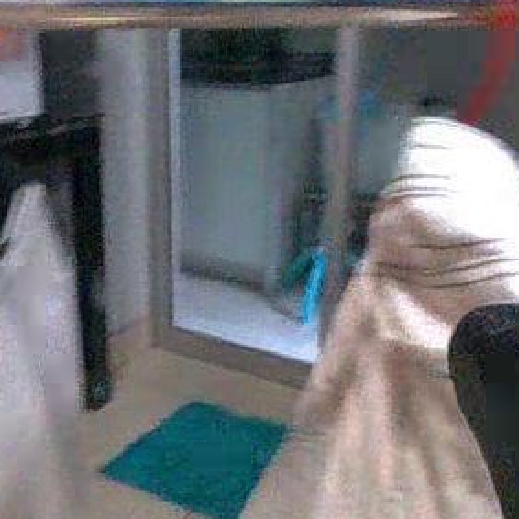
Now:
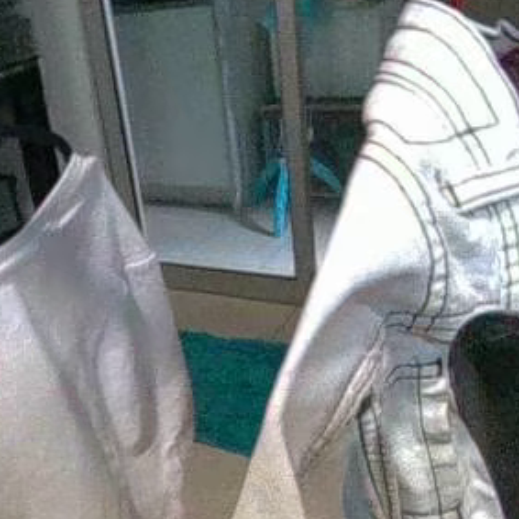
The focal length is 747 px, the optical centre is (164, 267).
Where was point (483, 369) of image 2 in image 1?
on the gripper
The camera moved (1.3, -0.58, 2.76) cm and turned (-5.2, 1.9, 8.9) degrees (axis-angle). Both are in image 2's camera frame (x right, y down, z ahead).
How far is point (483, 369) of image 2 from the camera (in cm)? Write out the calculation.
Match in image 1: it moves with the camera, so can't triangulate
Estimated depth ≈ 9.6 cm
